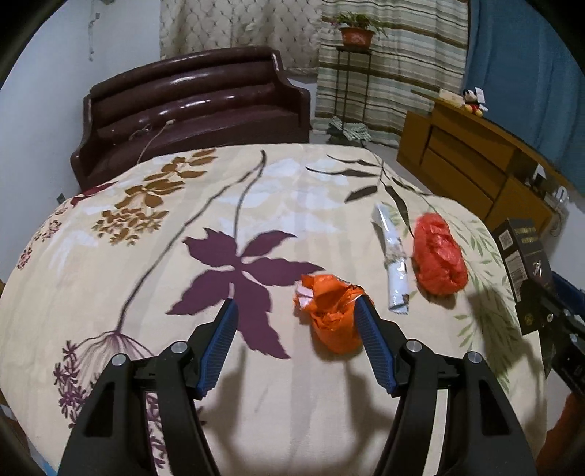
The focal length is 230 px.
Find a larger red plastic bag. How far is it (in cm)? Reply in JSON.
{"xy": [441, 273], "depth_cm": 15.3}
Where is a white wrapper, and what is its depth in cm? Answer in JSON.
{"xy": [395, 261], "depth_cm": 18.5}
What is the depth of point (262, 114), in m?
1.513
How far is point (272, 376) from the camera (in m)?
0.127
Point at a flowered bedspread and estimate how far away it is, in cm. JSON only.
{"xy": [139, 260], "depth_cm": 18.7}
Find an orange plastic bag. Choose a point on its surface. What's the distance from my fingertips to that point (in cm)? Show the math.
Where the fingertips would meet: pixel (295, 304), depth ≈ 13.1 cm
Orange plastic bag: pixel (328, 298), depth ≈ 13.6 cm
Forward = object depth - fingertip depth = 13.6 - 13.1 = 0.5 cm
Right of the fingertips ≈ 2.0 cm
Down from the fingertips ≈ -0.3 cm
Total distance = sqrt(forward^2 + right^2 + down^2) = sqrt(0.5^2 + 2.0^2 + (-0.3)^2) = 2.1 cm
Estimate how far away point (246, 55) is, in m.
1.458
